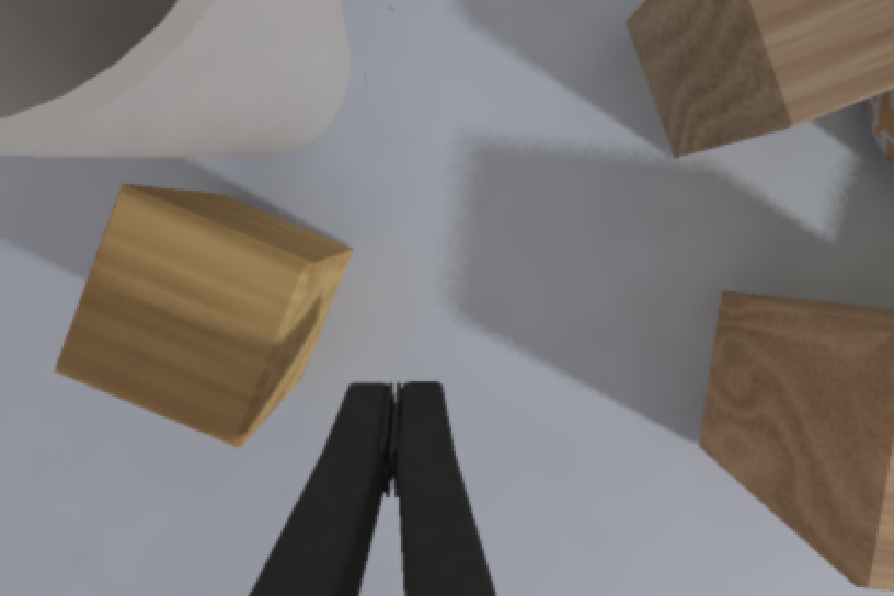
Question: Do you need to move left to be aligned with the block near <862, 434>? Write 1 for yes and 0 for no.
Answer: 0

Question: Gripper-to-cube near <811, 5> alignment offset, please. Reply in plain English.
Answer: 81 mm right and 77 mm up.

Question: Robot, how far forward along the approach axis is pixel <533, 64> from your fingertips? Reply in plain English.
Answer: 69 mm or so.

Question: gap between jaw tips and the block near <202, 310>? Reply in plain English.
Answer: I estimate 45 mm.

